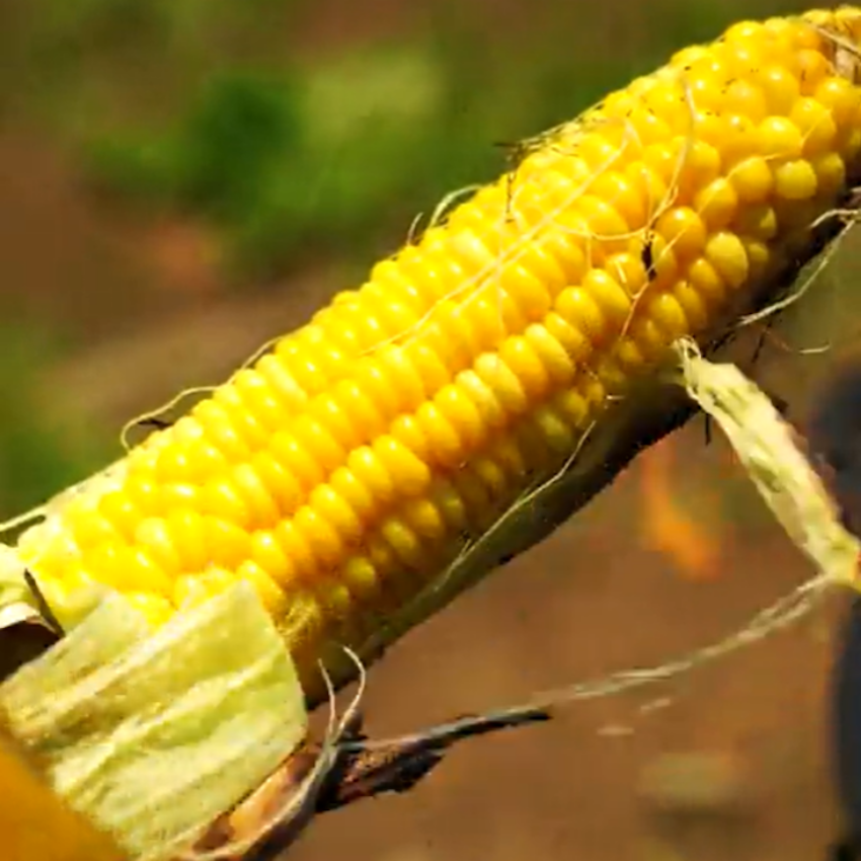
<question>How far does the yellow kernel @ (525, 366) lie from the point of view of this shot, in m?</question>
<answer>It's roughly 0.354 m from the lens.</answer>
<question>How wide does the green husk leaf @ (772, 463) measure, in m?</question>
<answer>Just about 0.010 m.</answer>
<question>How much length does the yellow kernel @ (525, 366) have, in m?</question>
<answer>0.011 m end to end.</answer>
<question>What's the depth to the green husk leaf @ (772, 463), in m?</question>
<answer>0.365 m, roughly.</answer>
